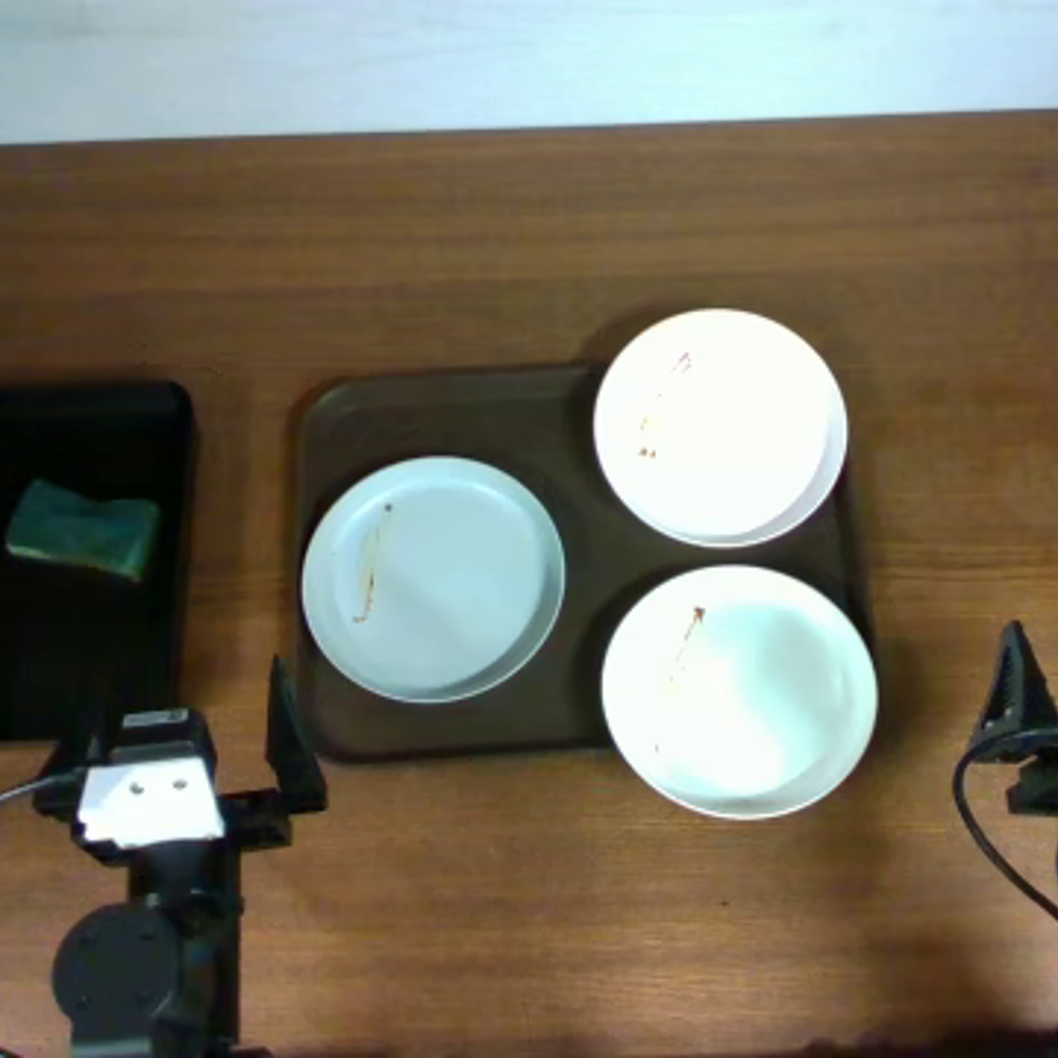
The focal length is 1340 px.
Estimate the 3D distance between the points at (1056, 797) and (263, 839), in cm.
43.1
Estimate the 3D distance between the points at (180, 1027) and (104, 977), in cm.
4.9
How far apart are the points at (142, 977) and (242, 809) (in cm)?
11.8
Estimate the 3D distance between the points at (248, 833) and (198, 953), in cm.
10.6
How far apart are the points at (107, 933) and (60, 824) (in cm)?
14.6
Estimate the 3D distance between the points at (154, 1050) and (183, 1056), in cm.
4.1
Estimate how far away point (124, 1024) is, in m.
0.58
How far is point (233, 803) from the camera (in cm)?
70.3
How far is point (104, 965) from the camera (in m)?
0.59
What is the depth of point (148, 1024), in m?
0.58
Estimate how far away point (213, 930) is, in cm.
67.7
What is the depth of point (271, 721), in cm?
72.6
